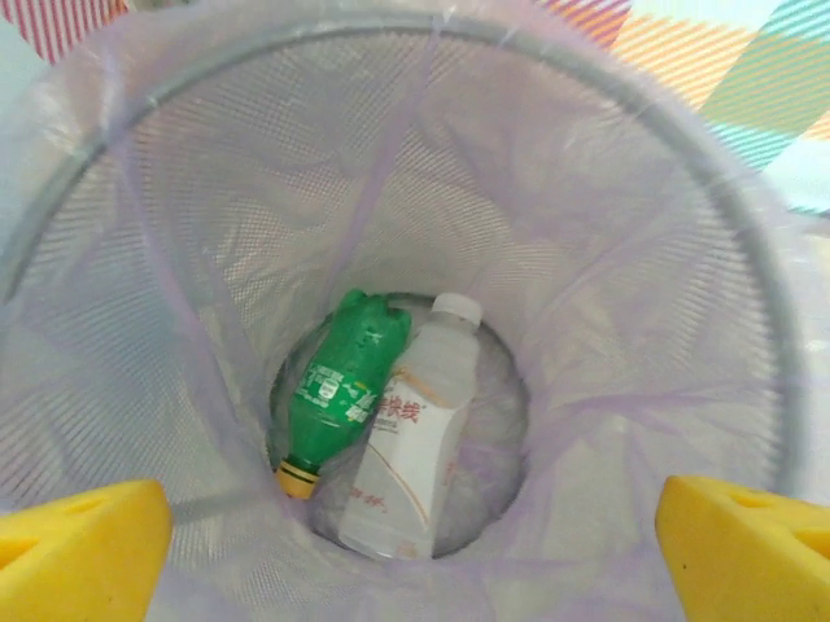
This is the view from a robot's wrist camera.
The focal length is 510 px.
lateral offset of the green bottle at [343, 382] from the gripper fingers? [millimetres] -> Left by 51 mm.
How far is the green bottle at [343, 382] beyond where the jaws currently end, along the gripper axis? [millimetres] -> 267 mm.
Is the gripper going to be short of the white-labelled bottle at [409, 442] even after moving 120 mm in the direction it points? -> Yes.
